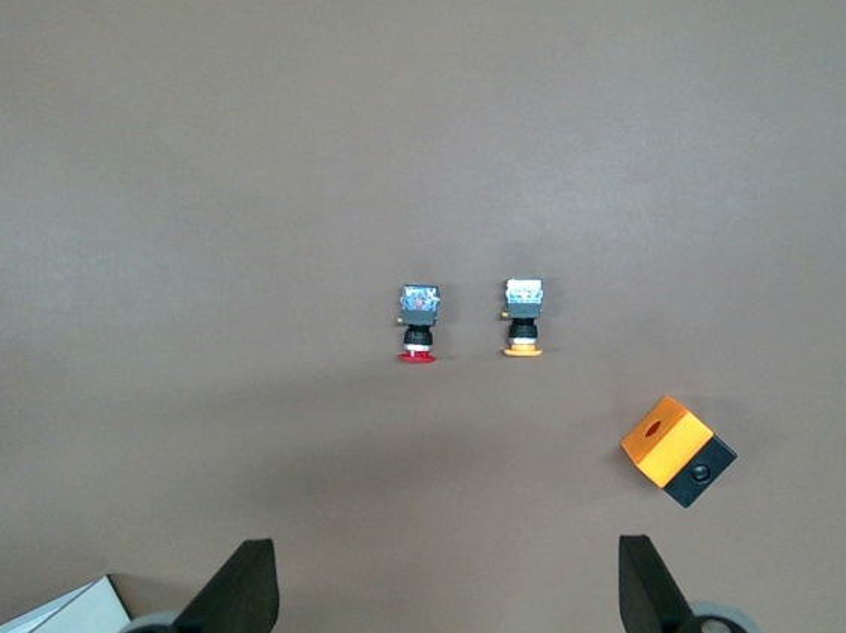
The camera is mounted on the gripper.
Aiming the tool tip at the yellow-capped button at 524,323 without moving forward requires 5 centimetres right and 2 centimetres up.
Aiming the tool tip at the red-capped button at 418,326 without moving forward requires 5 centimetres left and 2 centimetres up.
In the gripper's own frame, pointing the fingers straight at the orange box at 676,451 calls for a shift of 19 centimetres right and 9 centimetres down.
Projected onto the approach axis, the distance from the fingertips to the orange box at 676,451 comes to 37 centimetres.
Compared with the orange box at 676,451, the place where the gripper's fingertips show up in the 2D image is lower.
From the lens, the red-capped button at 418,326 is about 59 centimetres away.
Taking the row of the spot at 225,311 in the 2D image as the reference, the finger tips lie below it.
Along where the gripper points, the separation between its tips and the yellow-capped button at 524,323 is 43 centimetres.
